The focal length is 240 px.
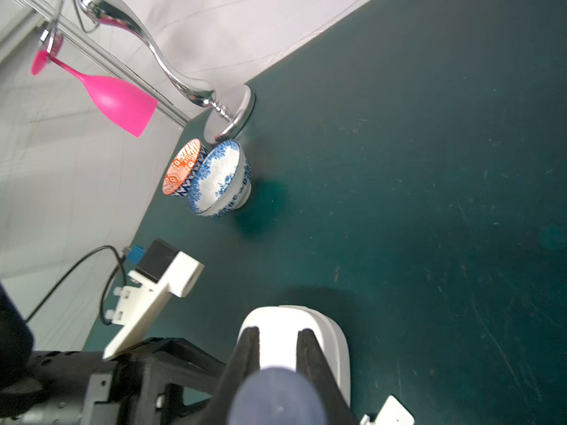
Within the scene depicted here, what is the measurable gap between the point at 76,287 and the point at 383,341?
2.378 feet

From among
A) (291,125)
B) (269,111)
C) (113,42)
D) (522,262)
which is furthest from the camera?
(113,42)

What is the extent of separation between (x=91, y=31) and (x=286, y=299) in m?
0.699

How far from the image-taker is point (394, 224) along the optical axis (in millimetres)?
216

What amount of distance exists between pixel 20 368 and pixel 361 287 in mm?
250

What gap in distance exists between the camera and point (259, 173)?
375mm

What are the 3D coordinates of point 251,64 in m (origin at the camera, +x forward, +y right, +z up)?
(0.542, -0.075, 0.319)

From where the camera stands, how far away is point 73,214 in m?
0.570

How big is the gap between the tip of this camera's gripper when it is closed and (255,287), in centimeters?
18.7

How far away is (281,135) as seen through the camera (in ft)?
1.254

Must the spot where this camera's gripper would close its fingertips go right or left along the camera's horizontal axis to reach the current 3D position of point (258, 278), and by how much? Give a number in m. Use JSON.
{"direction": "left", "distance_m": 0.029}

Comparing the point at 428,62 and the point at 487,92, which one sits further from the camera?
the point at 428,62

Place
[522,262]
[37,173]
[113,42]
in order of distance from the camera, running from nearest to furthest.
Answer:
[522,262]
[37,173]
[113,42]

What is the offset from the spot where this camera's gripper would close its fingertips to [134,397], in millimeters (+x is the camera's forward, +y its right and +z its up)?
(53, -95, -61)

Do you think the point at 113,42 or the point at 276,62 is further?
the point at 113,42

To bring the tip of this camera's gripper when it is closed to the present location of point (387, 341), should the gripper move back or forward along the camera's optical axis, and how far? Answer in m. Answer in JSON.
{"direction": "forward", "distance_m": 0.085}

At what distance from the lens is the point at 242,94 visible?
0.504 meters

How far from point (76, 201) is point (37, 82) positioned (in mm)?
271

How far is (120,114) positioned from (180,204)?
0.195 meters

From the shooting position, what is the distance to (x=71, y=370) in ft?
0.510

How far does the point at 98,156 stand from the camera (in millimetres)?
609

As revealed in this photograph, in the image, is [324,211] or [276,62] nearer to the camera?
[324,211]

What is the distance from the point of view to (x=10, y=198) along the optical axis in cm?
49.7

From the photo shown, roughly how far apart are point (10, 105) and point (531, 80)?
0.874 m

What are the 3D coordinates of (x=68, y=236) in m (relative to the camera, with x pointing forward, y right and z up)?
(0.565, -0.539, -0.055)

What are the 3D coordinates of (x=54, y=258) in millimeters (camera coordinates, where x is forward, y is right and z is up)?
(553, -563, -105)

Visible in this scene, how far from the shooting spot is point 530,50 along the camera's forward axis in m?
0.214
